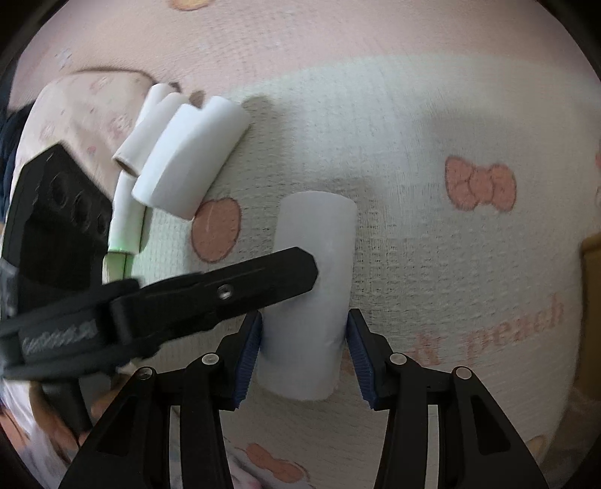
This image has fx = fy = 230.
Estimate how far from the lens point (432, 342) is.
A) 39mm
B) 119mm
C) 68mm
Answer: B
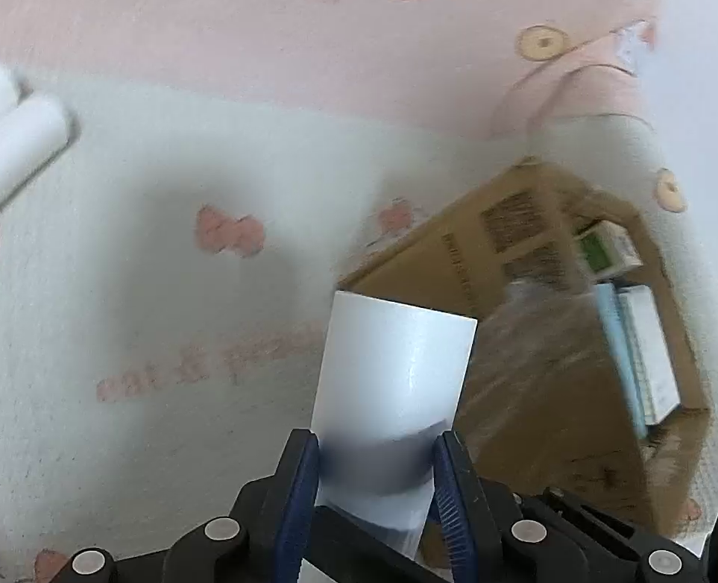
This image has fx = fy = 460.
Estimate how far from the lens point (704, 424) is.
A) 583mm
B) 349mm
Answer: B
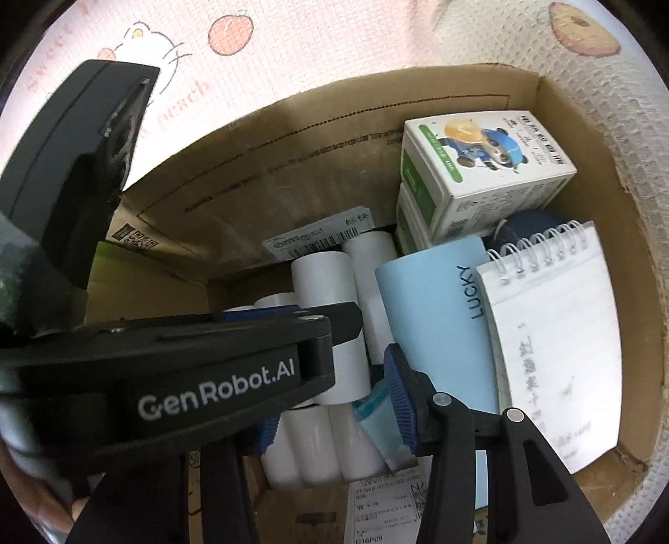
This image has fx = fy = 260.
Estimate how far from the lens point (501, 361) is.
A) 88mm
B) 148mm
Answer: A
